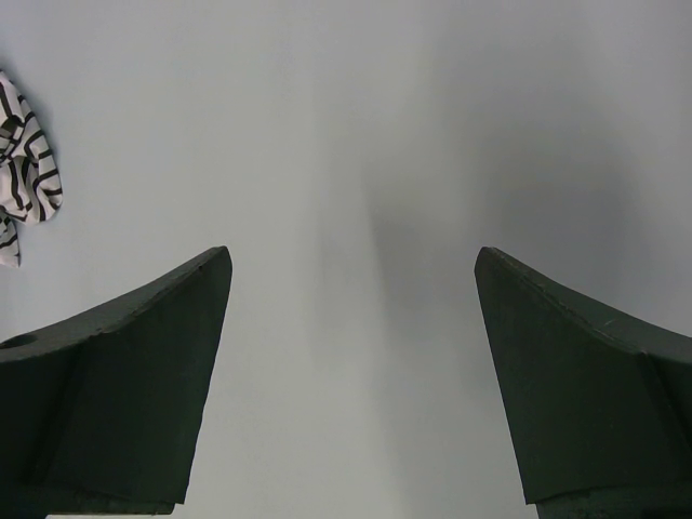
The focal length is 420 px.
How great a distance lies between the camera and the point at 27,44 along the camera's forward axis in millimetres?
554

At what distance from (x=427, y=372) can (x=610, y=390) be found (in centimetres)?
14.2

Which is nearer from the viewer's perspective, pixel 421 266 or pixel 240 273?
pixel 421 266

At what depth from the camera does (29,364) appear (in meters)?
0.061

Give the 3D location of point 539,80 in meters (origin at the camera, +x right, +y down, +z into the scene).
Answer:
(0.088, -0.085, 0.197)

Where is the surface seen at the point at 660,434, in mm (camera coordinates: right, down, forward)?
(45, 25, 61)

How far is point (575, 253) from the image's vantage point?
17.9 centimetres

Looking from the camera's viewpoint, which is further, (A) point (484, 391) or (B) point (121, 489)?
(A) point (484, 391)

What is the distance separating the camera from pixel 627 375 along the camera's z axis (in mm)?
68

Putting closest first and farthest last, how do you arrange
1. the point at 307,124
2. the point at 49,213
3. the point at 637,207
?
the point at 637,207 < the point at 307,124 < the point at 49,213

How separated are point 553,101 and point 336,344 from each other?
16.5cm

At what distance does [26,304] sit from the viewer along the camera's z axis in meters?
0.485

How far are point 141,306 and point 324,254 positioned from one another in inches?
6.51

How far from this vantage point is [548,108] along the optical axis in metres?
0.193

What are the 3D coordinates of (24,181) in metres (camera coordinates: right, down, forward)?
(-0.373, -0.093, 0.477)

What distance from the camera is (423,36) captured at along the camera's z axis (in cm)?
23.4

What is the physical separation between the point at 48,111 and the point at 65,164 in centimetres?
9.6

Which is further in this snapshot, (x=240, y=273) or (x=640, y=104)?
(x=240, y=273)

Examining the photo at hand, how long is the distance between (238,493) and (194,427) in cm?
18.5

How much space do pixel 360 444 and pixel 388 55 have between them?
220mm

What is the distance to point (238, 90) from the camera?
1.037 ft

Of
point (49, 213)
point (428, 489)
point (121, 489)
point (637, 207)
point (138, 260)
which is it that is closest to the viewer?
point (121, 489)

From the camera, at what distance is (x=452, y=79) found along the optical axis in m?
0.221
